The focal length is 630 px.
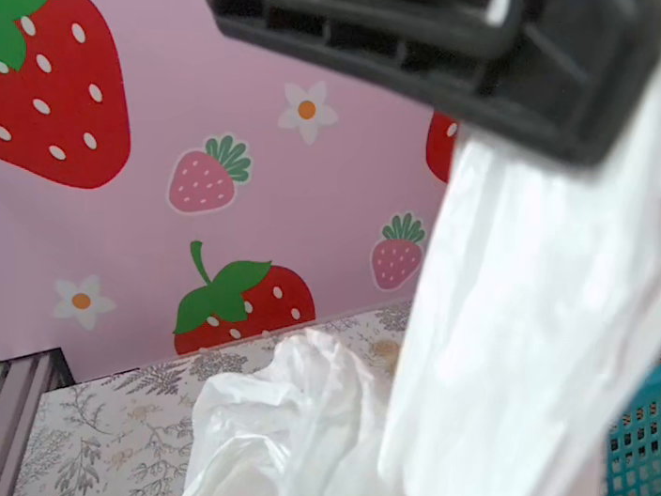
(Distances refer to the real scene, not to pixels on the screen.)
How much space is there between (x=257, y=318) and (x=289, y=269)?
7.0 centimetres

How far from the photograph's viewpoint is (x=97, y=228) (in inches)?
27.21

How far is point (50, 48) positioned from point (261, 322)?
0.340 m

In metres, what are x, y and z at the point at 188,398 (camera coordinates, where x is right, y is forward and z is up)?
(-0.135, 0.625, -0.139)

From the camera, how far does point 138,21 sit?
62.6 cm

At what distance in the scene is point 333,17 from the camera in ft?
0.281

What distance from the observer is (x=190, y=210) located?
0.700 meters

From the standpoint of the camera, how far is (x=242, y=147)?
26.99 inches

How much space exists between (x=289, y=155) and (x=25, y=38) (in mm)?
258

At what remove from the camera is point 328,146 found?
0.702 meters

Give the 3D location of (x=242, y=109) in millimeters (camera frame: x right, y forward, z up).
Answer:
(-86, 672, 131)

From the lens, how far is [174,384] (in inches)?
25.56

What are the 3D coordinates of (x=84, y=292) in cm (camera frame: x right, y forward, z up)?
(-26.1, 71.4, -4.8)

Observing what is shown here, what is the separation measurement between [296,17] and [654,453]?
0.408 metres

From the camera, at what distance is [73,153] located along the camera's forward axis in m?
0.659

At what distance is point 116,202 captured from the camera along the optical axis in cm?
68.4
